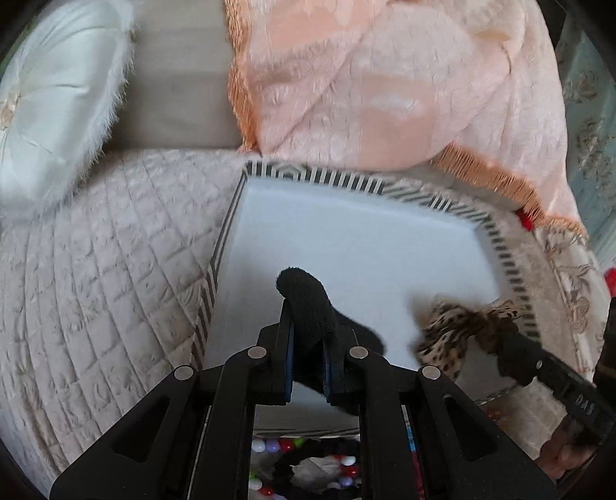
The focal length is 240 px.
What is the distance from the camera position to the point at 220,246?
16.6 cm

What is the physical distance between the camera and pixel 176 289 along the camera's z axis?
17.1 cm

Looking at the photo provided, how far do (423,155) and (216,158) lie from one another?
0.294 metres

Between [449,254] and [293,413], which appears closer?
[293,413]

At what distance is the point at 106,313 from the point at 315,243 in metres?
0.200

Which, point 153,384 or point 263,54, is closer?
point 153,384

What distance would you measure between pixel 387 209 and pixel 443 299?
121 millimetres

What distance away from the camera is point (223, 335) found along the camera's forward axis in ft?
0.502

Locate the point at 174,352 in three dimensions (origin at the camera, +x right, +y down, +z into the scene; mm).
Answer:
(-94, 72, 141)

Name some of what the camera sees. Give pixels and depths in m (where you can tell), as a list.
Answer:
- peach fringed throw (385, 85): 0.237 m
- quilted beige bedspread (96, 269)
- round white cushion (58, 89)
- tray (358, 185): 0.244 m
- black scrunchie (308, 304): 0.100 m

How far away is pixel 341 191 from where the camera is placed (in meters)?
0.247

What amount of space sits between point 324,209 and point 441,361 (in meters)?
0.184

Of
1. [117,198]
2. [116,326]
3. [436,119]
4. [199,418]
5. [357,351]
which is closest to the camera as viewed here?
[199,418]

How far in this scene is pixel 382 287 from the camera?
0.200 metres

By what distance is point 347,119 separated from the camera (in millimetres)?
276

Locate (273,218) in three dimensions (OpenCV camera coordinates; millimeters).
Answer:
(-30, -32, 225)

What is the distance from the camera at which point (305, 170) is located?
0.231m

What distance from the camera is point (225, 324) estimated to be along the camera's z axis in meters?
0.158
